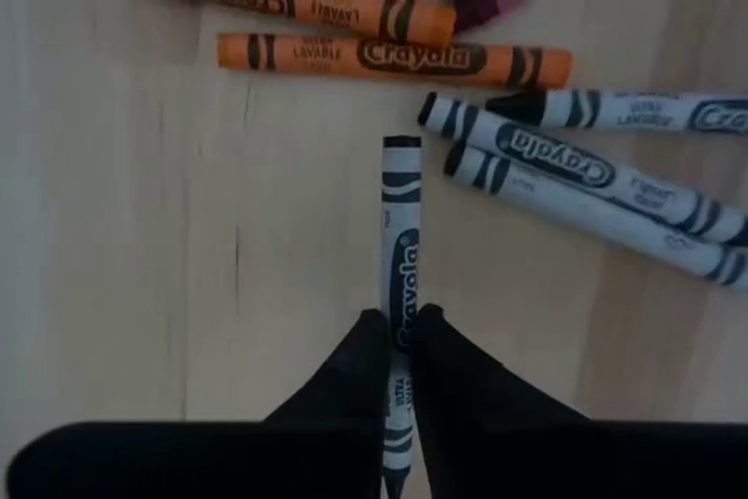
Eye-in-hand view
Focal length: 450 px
<question>Could you tell me how far to the left or right the grey-white crayon at pixel x=668, y=201 is from the fingers?</question>
<answer>Right 0.064 m</answer>
<question>Could you tell me how far to the left or right the orange crayon at pixel x=510, y=67 is from the fingers?</question>
<answer>Right 0.025 m</answer>
<question>tool tip to the white crayon at pixel x=402, y=154, distance please</question>
<answer>0.041 m</answer>
<question>Please estimate how far the grey-white crayon at pixel x=668, y=201 lies ahead of the gripper tips along its pointing axis.</question>
<answer>0.007 m</answer>
